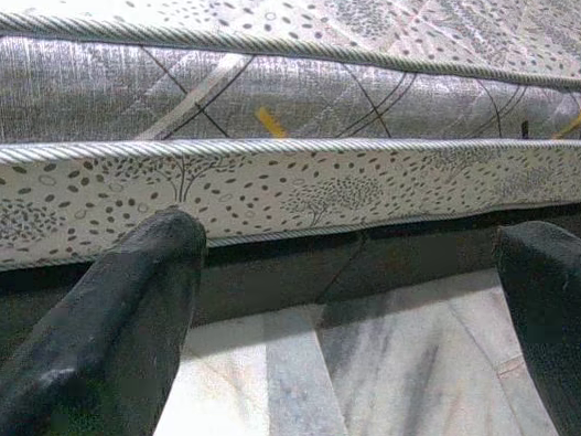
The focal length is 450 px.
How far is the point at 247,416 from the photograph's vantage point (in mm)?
565

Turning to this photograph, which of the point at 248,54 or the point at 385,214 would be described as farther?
the point at 385,214

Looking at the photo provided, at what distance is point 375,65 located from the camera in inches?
13.45

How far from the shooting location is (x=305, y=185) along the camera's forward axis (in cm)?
38.4

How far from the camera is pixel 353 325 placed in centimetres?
69.3

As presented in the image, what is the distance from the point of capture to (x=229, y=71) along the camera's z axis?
0.954ft

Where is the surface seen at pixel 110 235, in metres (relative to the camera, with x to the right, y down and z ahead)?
(-0.140, 0.014, 0.358)

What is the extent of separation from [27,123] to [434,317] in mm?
668

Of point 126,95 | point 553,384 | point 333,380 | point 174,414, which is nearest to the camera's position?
point 553,384

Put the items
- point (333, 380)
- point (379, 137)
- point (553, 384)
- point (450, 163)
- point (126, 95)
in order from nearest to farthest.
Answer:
1. point (553, 384)
2. point (126, 95)
3. point (379, 137)
4. point (450, 163)
5. point (333, 380)

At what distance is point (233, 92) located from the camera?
0.297 metres

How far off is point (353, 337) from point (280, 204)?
359mm

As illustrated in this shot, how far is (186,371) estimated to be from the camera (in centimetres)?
57.0

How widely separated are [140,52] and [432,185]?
31.4cm

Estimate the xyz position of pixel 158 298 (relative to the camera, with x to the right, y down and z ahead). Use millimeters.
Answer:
(-21, 13, 72)

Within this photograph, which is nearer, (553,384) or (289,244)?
(553,384)

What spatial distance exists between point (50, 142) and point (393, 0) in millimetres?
321

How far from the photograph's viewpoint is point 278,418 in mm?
576

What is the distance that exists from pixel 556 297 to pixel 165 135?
26.7 cm

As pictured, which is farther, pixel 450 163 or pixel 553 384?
pixel 450 163

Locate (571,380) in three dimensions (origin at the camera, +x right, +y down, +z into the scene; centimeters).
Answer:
(4.6, 2.7, 7.1)

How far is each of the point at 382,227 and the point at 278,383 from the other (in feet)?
0.839

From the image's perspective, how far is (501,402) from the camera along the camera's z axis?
69.7 centimetres
